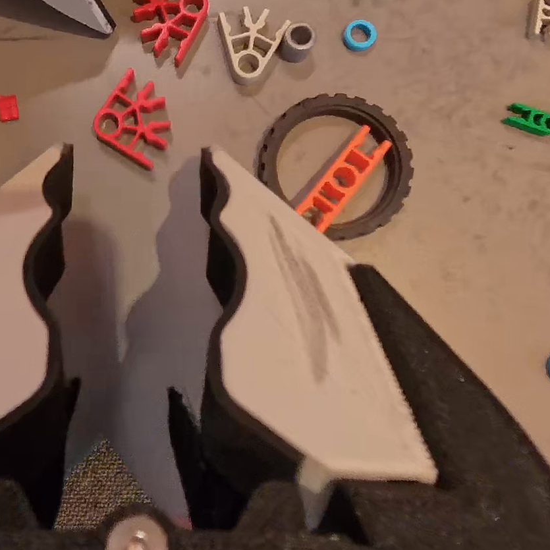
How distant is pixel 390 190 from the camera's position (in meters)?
0.169

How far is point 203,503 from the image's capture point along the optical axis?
0.159m

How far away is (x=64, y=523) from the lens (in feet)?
0.502

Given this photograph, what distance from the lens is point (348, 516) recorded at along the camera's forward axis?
69 millimetres

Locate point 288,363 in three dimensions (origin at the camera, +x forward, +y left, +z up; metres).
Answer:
(0.080, 0.000, -0.012)

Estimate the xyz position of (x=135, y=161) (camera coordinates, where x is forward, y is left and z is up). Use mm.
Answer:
(157, 45, 36)

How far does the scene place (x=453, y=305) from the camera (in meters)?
0.176

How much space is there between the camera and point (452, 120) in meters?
0.178

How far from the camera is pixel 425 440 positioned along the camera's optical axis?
0.076 meters

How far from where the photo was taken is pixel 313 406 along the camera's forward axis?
0.076 m

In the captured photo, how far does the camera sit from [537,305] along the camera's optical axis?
18.0cm
